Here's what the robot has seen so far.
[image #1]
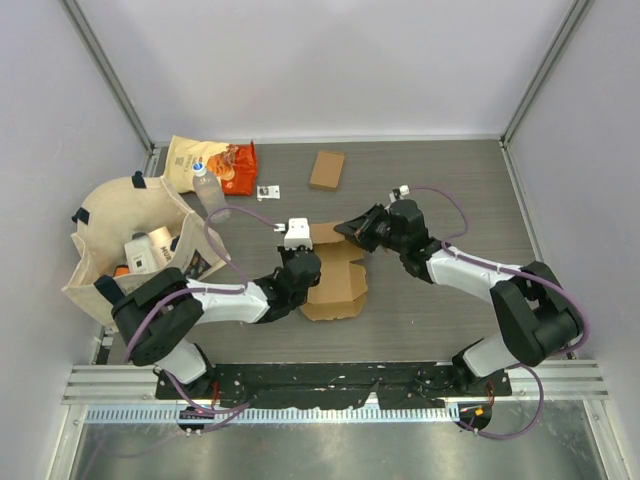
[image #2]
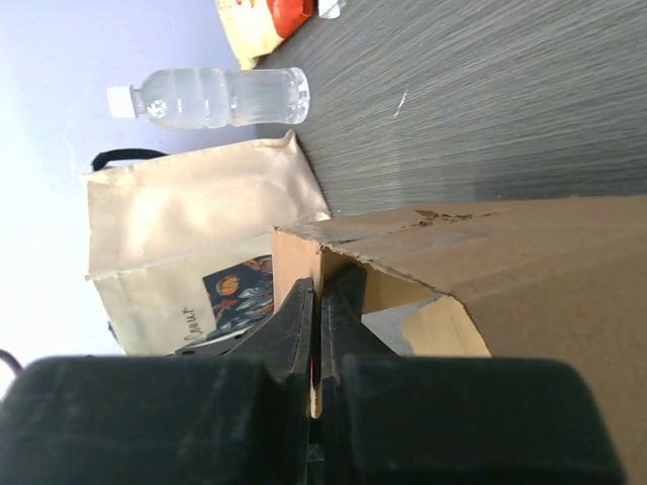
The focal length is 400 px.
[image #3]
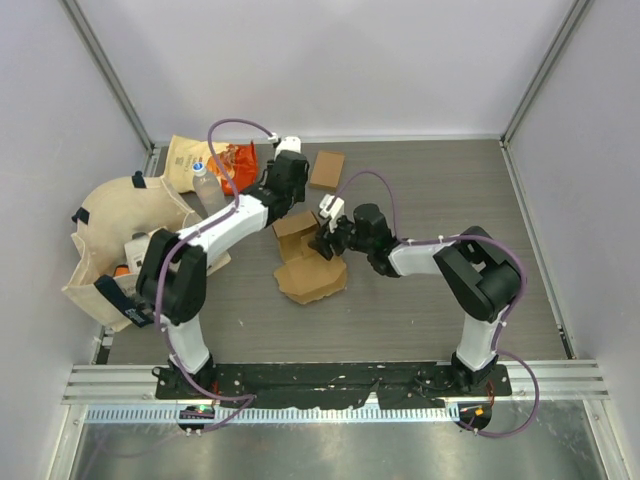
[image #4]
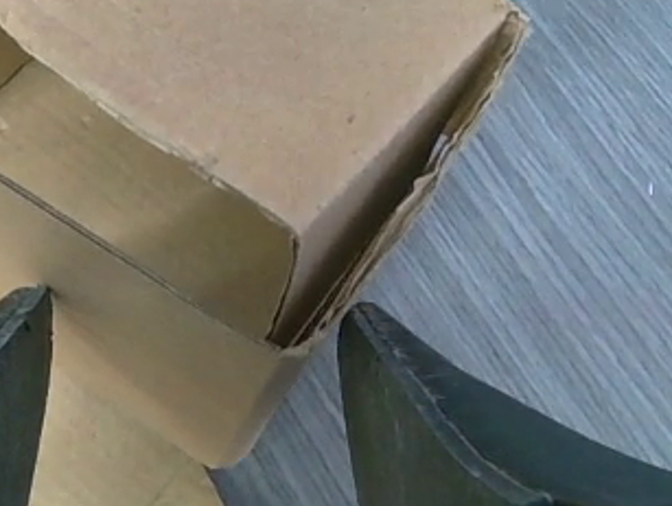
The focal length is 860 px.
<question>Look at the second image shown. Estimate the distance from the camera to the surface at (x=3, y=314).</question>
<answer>61.7 cm</answer>
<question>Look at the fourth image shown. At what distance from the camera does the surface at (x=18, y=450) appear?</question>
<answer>12.4 cm</answer>
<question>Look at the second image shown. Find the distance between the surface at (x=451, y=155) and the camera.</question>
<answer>26.4 cm</answer>
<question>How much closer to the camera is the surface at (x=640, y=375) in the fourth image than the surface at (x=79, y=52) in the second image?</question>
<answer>39.2 cm</answer>
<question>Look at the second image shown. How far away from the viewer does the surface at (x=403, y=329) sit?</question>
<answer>34.2 cm</answer>
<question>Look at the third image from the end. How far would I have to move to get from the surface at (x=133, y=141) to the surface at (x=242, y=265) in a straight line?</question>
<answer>35.7 cm</answer>
